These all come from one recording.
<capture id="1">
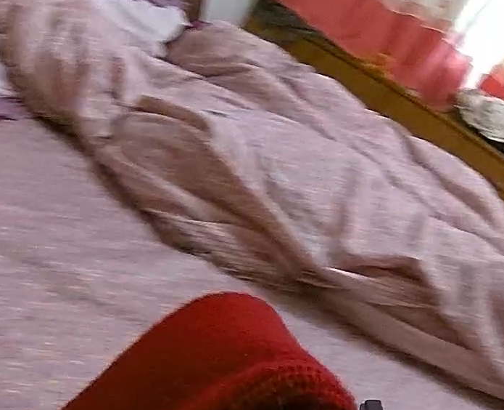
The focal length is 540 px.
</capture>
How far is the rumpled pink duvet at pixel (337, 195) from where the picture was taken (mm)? Somewhere near 697mm.
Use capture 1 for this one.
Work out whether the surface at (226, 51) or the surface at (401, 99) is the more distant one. Probably the surface at (401, 99).
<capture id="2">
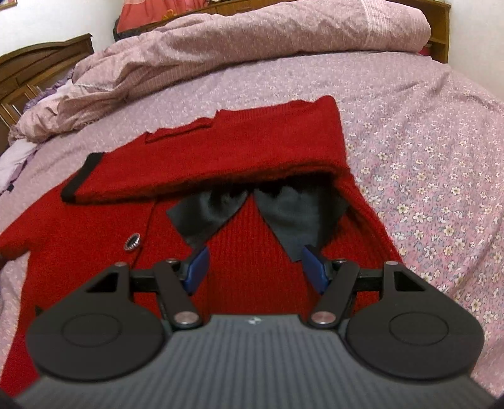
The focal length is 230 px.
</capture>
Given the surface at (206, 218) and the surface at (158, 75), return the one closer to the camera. The surface at (206, 218) sits closer.
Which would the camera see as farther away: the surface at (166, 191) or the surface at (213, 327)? It's the surface at (166, 191).
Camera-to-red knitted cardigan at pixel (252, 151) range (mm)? Depth: 230mm.
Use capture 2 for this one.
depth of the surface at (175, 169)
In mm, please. Its depth is about 243mm.
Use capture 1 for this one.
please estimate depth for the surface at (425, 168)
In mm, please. Maybe 1117mm.
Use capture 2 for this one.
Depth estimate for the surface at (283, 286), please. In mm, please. It's about 147mm away.
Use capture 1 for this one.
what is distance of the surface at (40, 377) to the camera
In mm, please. I'd say 345mm.
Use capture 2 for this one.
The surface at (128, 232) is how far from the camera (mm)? Close to 208mm.
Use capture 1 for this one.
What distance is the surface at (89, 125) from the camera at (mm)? Estimated at 743mm.
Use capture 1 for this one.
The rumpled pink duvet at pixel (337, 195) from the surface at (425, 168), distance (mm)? That's roughly 499mm.
